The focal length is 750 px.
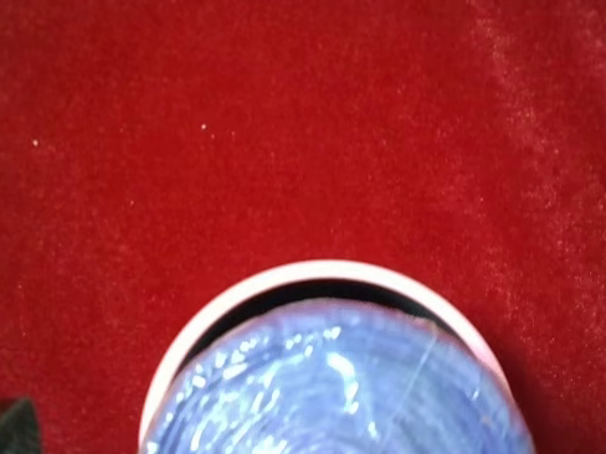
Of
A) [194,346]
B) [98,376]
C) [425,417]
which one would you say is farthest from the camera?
[98,376]

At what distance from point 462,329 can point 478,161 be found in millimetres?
75

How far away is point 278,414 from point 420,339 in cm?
2.4

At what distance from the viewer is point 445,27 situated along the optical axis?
234 mm

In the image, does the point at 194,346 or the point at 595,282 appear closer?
the point at 194,346

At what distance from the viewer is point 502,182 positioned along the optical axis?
229 millimetres

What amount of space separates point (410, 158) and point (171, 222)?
7.5 centimetres

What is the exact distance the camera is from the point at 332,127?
0.230m

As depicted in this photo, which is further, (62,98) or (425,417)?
(62,98)

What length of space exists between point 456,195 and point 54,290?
0.409 ft

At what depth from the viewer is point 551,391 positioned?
224 millimetres

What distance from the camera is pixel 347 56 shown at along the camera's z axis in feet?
0.763

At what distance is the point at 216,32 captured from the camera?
0.763ft

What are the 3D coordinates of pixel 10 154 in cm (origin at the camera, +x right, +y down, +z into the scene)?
(-8.8, -2.2, 22.8)

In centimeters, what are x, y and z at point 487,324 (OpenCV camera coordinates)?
(5.6, 2.9, 22.5)

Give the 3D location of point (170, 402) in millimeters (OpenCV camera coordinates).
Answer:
(-20, 27, 114)

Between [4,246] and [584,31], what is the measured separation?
188 mm

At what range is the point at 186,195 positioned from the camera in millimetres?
228

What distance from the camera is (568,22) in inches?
9.24

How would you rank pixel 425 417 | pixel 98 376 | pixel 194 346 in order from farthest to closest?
pixel 98 376 > pixel 194 346 > pixel 425 417

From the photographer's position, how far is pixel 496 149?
230 mm
